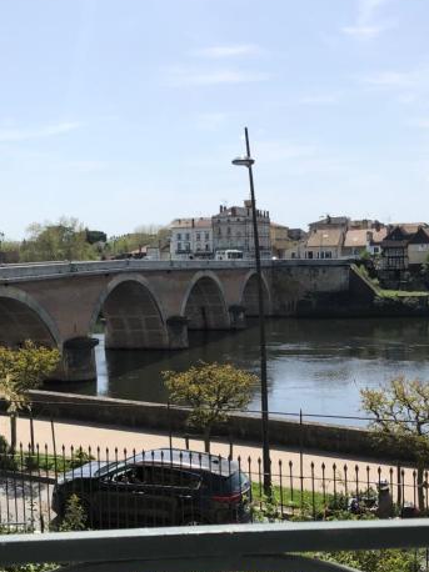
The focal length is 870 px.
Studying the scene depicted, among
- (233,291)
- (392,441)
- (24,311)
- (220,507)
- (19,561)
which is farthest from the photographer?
(233,291)

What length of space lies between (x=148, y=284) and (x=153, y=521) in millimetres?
42134

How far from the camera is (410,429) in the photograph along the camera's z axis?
1622cm

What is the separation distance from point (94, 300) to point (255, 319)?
3262cm

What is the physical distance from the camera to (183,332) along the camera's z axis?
5586 centimetres

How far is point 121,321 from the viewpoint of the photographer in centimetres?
5488

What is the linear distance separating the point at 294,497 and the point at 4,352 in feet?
40.9

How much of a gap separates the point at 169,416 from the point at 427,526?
19486 mm

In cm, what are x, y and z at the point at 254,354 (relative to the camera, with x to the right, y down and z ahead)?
(235, 401, 5108)

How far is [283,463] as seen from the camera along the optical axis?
1787 centimetres

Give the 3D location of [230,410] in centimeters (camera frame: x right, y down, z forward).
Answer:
(38, 293, 2040)

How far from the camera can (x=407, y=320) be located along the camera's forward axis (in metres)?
71.1

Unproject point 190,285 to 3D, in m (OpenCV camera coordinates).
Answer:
(-1.63, -0.02, 59.98)

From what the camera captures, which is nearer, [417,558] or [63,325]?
[417,558]

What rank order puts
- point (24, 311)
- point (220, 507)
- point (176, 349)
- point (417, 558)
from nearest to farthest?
point (417, 558) < point (220, 507) < point (24, 311) < point (176, 349)

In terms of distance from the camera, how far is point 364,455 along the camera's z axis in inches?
740

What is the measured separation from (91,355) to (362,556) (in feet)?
118

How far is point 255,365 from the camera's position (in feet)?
150

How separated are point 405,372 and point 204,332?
2707 centimetres

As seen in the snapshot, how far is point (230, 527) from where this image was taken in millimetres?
1163

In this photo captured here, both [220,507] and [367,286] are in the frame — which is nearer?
[220,507]

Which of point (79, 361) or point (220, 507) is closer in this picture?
point (220, 507)

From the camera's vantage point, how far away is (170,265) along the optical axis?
56.1 meters
